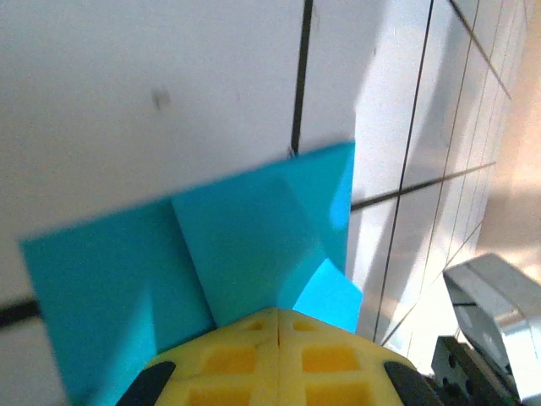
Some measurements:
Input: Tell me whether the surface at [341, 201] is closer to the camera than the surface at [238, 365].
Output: no
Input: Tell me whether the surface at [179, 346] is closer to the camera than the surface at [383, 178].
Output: yes
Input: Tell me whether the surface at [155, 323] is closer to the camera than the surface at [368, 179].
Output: yes
